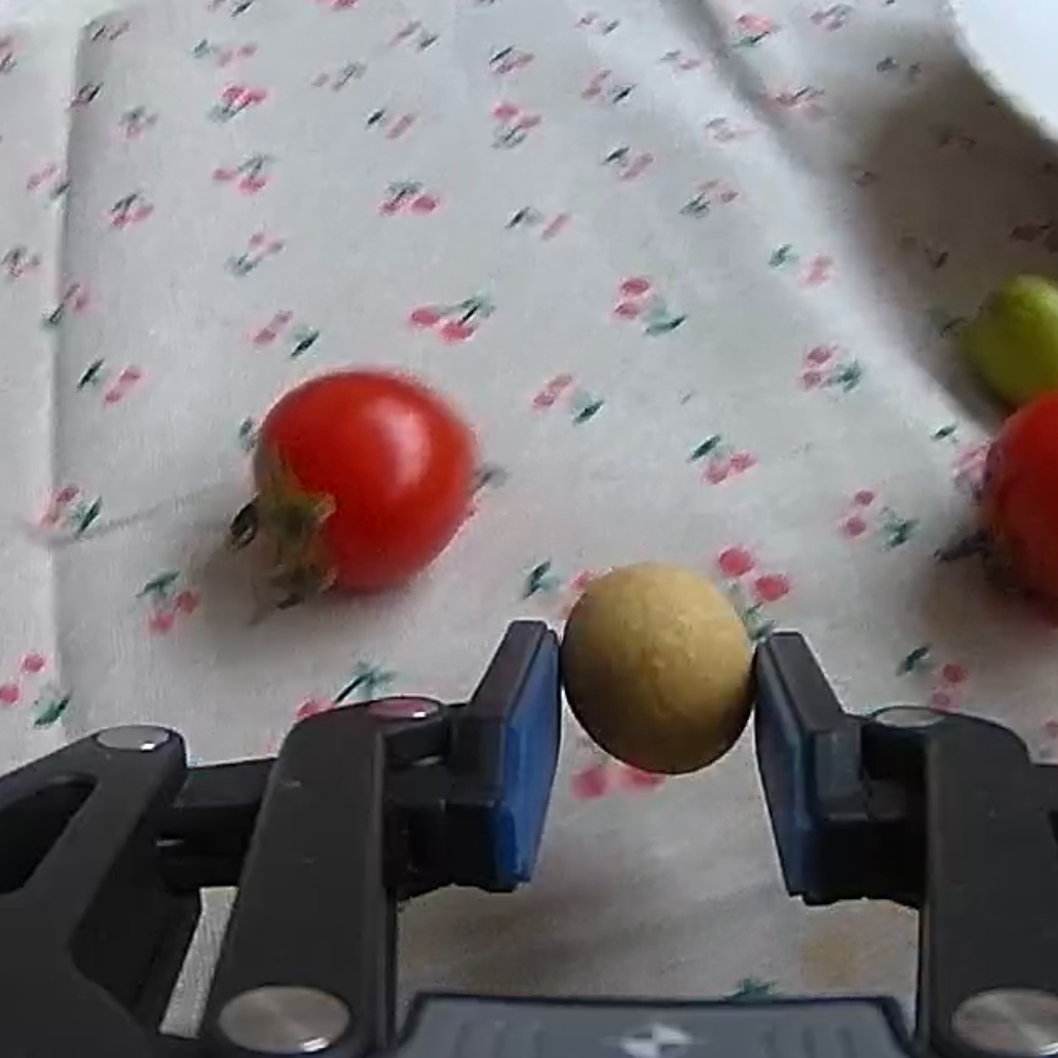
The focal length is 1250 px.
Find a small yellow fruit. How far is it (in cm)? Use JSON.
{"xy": [656, 689], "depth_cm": 14.2}
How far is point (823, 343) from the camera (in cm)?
26.2
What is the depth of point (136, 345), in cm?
24.9
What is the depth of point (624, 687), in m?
0.143
